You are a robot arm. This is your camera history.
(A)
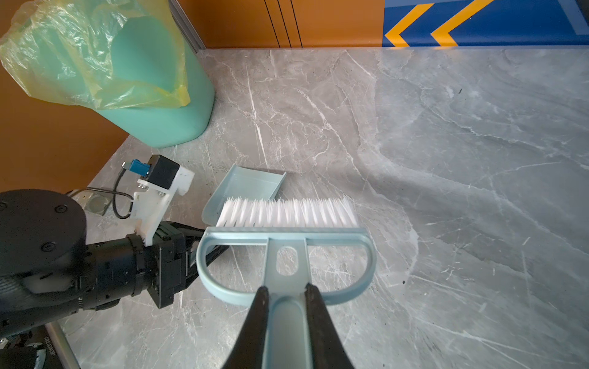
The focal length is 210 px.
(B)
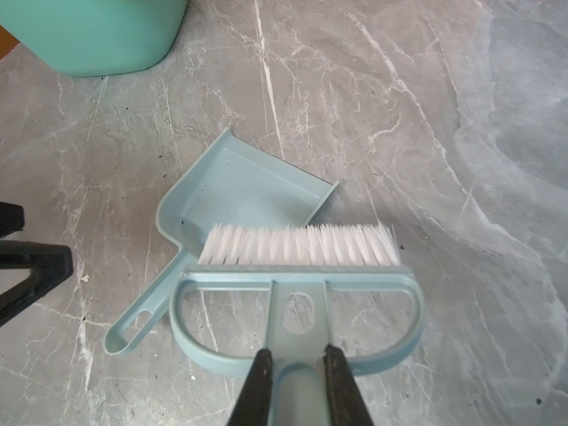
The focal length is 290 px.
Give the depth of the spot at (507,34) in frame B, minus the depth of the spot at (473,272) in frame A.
5.3 centimeters
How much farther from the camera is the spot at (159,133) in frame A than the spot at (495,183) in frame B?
23.0 centimeters
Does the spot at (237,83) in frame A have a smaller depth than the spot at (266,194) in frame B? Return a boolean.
false
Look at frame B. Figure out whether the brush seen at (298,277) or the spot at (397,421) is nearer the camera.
the brush seen at (298,277)
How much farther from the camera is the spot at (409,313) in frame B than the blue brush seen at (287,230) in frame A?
8.6 centimeters
